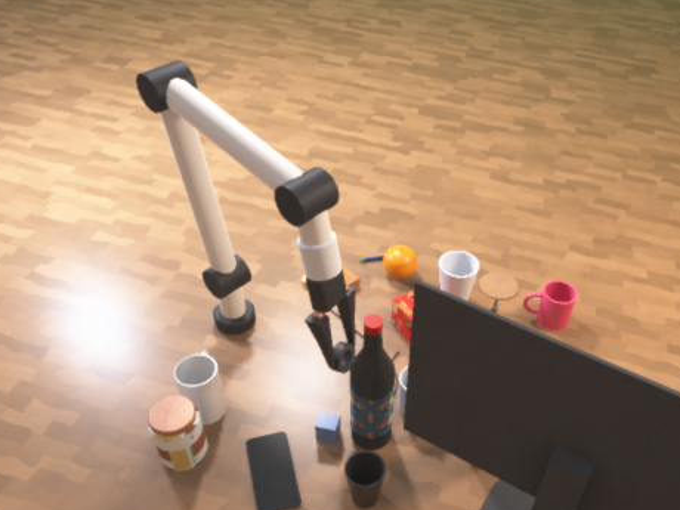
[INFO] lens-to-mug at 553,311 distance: 1360 millimeters
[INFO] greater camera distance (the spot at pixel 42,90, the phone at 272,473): the spot at pixel 42,90
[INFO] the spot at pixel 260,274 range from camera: 1553 millimeters
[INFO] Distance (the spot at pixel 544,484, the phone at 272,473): 487 millimeters
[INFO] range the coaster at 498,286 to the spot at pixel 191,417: 754 millimeters
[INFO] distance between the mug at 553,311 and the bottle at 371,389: 508 millimeters
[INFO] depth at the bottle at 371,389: 1064 millimeters
